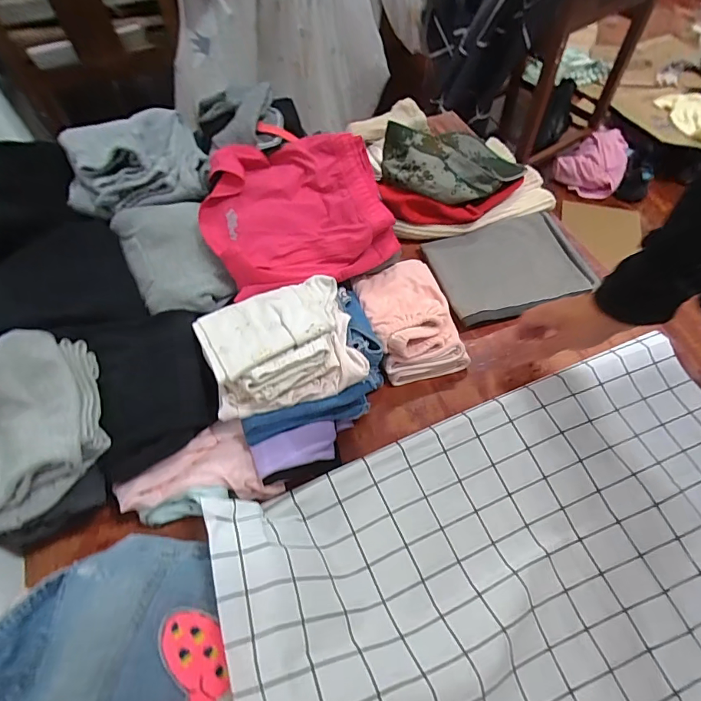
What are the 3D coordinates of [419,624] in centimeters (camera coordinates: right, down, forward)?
(7.0, 27.6, 41.4)

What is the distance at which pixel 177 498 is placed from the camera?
49.2cm

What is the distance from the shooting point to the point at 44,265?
2.237 ft

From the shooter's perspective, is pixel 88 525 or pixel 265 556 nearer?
pixel 265 556

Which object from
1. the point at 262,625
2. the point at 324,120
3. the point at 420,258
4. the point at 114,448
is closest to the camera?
the point at 262,625

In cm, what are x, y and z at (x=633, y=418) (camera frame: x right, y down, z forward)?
(36.6, 8.8, 53.9)

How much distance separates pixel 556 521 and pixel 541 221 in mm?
500

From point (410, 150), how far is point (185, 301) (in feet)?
1.398

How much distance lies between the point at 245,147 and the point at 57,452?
0.483m

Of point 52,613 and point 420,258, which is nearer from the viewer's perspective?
point 52,613

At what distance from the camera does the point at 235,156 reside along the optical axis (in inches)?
25.41

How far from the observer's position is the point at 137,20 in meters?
1.072

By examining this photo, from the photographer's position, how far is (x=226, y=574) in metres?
0.402

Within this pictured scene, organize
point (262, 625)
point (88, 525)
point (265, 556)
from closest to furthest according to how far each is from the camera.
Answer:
point (262, 625) < point (265, 556) < point (88, 525)

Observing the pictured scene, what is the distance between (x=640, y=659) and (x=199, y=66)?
1.399 metres

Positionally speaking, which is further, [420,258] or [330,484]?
[420,258]

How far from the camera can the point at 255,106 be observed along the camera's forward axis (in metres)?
0.709

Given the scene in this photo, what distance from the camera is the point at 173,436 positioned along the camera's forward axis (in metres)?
0.484

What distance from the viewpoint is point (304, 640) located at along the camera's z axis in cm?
37.4

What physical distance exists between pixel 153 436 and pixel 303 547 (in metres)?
0.203

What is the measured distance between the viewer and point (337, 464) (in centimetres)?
52.5

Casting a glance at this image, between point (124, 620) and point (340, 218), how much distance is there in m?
0.537

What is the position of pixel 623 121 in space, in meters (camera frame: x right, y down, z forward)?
(0.830, -0.691, 1.331)
